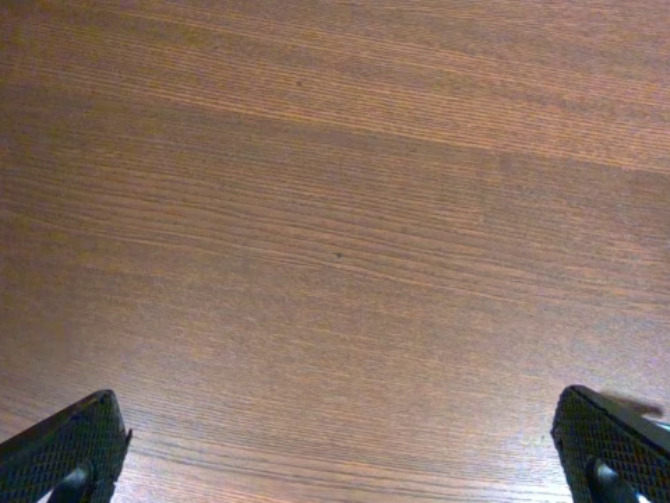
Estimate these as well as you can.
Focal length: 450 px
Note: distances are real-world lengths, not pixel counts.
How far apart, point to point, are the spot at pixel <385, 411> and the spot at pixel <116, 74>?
about 321 millimetres

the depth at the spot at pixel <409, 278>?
about 328 millimetres

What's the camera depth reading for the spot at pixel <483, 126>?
about 321 millimetres

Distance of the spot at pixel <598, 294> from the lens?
about 317 millimetres

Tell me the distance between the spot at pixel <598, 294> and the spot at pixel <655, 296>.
about 40 millimetres

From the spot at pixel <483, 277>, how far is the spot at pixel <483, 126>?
about 108 millimetres

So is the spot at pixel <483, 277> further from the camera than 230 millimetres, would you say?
yes

